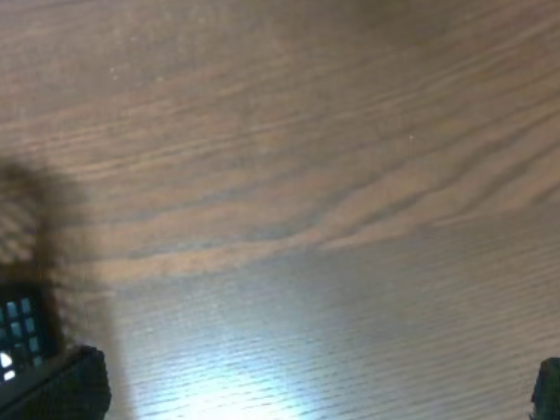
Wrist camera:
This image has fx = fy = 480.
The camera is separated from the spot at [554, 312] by 0.302m.
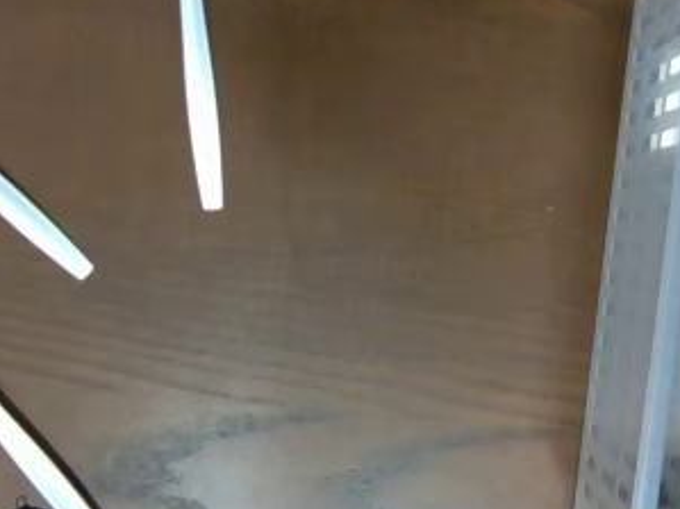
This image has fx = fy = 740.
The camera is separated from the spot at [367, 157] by 0.319m.
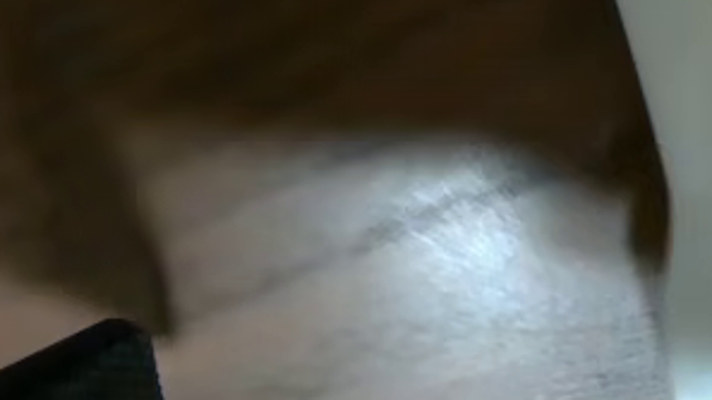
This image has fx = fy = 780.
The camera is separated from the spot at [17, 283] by 0.113m.
